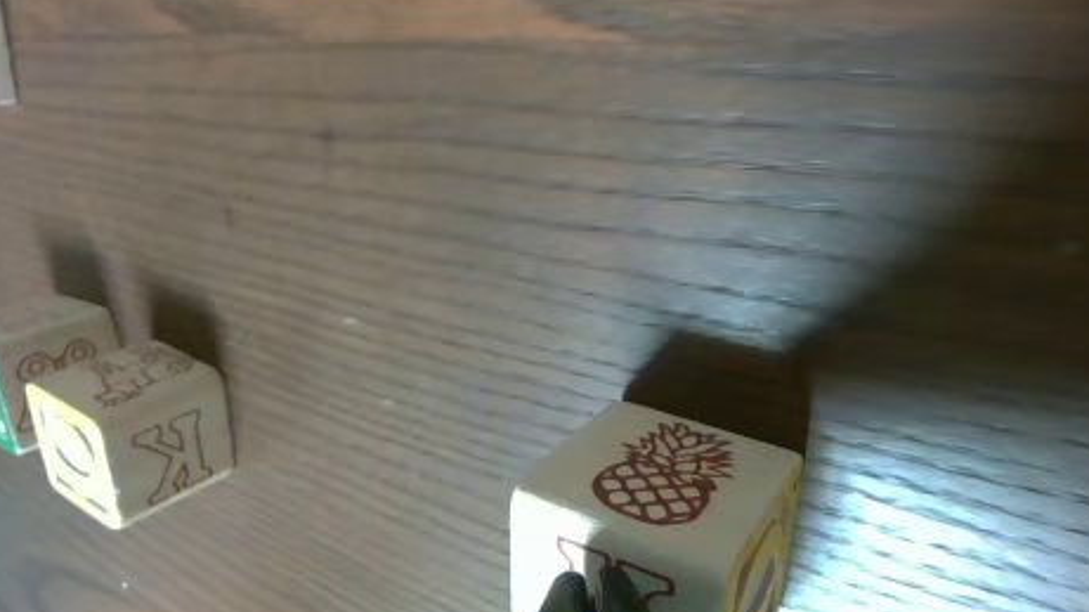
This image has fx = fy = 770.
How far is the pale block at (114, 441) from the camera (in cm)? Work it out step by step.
Real size ≈ 4.3 cm
Edges: (47, 465), (225, 402)
Size in pixels = sqrt((225 - 47)^2 + (465 - 402)^2) = 189 px
Distance = focal length * real size / size in pixels = 770 * 4.3 / 189 = 17.5 cm
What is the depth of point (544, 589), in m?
0.102
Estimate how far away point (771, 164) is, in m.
0.099
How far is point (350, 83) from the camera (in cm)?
13.2
